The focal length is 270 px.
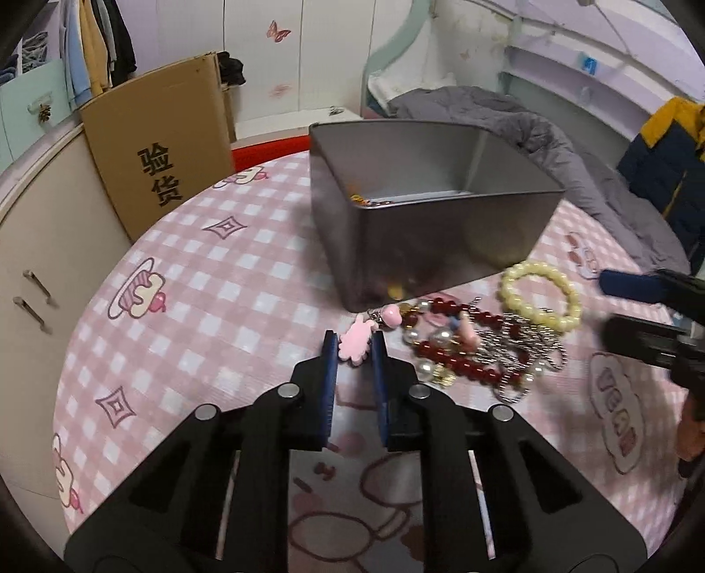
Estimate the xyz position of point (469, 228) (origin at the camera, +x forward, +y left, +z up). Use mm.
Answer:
(117, -53, 20)

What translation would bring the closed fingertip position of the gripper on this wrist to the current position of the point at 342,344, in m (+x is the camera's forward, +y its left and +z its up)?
(-0.004, 0.006, 0.000)

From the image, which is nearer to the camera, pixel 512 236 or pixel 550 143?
pixel 512 236

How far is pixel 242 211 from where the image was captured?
193 mm

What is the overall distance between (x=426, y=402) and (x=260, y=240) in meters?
0.145

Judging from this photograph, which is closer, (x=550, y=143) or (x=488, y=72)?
(x=550, y=143)

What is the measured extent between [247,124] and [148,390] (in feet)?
4.619

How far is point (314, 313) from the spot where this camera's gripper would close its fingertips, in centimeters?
2.6

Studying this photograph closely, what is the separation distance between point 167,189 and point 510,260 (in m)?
0.918

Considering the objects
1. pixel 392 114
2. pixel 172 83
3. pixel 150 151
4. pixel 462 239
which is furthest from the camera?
pixel 392 114

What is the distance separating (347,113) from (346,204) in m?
1.441

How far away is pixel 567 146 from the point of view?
26.49 inches

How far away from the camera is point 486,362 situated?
0.123 meters

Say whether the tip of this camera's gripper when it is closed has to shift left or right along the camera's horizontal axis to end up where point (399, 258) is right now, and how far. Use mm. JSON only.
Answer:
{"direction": "right", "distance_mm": 20}

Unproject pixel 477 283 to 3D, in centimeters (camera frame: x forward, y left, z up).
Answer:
(16.0, -7.8, -0.7)

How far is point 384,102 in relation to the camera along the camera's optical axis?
1209 mm

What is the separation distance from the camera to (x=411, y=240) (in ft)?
0.365

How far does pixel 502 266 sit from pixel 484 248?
0.037 m

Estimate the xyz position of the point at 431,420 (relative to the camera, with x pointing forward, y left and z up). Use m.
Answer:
(0.064, -0.021, -0.040)

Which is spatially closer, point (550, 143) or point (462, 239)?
point (462, 239)

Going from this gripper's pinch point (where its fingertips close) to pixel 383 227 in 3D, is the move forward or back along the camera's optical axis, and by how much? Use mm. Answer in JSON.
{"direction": "back", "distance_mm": 30}

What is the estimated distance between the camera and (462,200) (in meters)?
0.102

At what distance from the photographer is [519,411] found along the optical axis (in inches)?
4.20

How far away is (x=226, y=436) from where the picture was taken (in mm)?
61

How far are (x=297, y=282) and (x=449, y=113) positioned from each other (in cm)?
127.1

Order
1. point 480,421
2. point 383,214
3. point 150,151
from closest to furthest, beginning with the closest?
point 480,421, point 383,214, point 150,151

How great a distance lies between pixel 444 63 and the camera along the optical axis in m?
1.312
